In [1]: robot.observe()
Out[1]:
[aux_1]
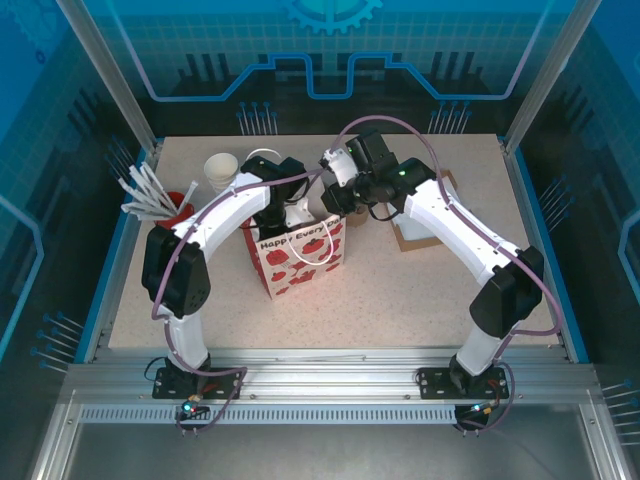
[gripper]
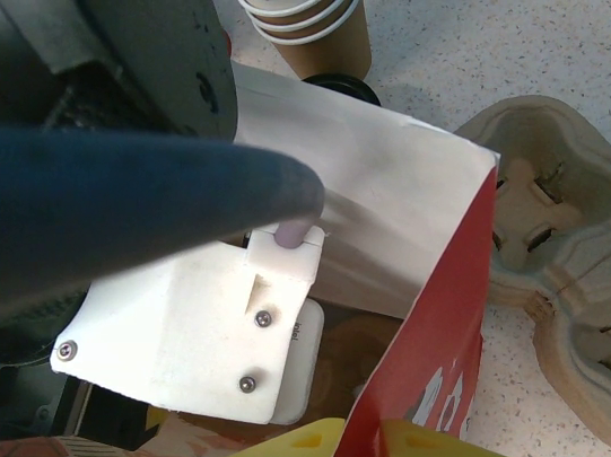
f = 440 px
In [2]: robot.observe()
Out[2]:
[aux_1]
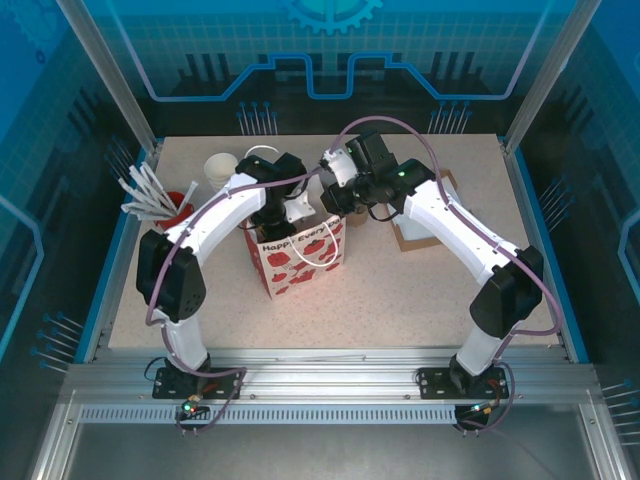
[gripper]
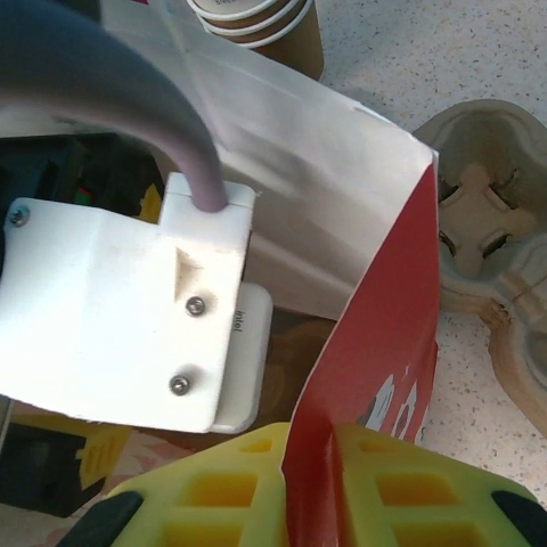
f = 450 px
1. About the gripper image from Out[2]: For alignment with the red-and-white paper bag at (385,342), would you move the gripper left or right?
right
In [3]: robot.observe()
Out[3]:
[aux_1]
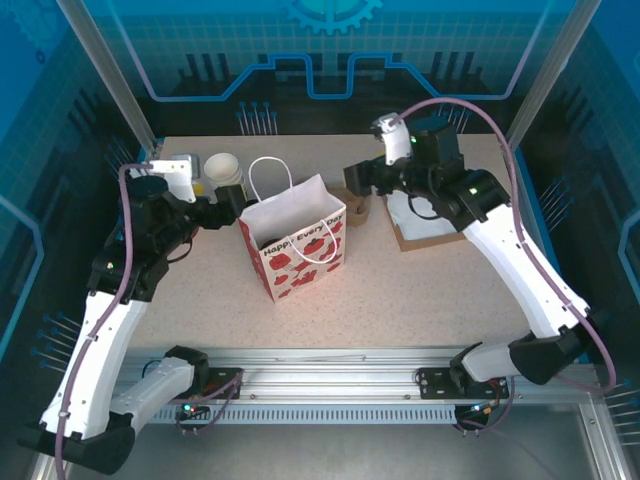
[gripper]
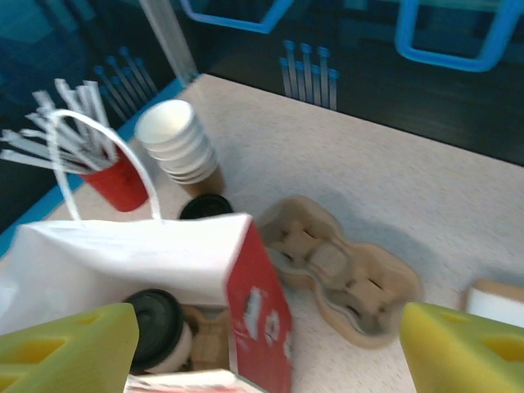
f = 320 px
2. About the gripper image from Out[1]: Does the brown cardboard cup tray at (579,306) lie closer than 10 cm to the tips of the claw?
no
